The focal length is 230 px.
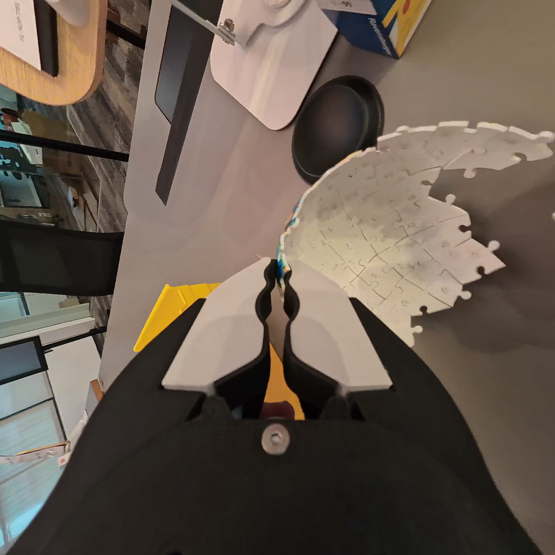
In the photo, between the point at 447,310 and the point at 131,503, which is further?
the point at 447,310

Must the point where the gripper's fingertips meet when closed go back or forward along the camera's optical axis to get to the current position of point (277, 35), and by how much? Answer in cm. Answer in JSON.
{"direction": "forward", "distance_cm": 8.7}

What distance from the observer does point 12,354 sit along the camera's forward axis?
1.132 metres

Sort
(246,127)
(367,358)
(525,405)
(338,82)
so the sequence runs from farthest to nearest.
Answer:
(246,127)
(338,82)
(525,405)
(367,358)

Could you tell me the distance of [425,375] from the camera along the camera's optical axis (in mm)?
65

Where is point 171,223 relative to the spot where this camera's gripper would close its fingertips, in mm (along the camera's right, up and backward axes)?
(-203, 93, -302)

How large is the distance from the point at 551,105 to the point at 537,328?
13.4 centimetres

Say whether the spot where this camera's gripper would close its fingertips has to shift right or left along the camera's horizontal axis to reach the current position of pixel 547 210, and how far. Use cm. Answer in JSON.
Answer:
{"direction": "right", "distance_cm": 16.3}

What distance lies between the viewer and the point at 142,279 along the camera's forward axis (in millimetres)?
602

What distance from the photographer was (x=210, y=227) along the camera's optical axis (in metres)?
0.366

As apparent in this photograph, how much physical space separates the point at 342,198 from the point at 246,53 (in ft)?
0.788

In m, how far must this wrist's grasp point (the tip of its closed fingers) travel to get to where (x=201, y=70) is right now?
0.336

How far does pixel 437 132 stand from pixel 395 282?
9.7 cm

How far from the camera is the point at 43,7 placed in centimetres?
13.7

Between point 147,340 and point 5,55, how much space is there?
34.1 cm

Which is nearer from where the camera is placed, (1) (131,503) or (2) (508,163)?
(1) (131,503)

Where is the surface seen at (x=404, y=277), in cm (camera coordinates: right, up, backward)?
(9.4, 0.0, -17.2)

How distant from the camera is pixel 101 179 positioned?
2.673 m

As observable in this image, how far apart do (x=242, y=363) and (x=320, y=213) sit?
0.109m

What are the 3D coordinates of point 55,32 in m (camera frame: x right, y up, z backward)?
(-0.139, 0.154, -0.146)

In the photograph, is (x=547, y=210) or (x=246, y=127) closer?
(x=547, y=210)

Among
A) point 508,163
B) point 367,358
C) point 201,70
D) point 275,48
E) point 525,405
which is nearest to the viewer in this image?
point 367,358

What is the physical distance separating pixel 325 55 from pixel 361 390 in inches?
10.54

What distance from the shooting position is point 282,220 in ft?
0.893

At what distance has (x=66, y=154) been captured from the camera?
2936mm

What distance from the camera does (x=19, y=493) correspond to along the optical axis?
3156mm

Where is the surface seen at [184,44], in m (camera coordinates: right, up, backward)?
(-0.131, 0.328, -0.328)
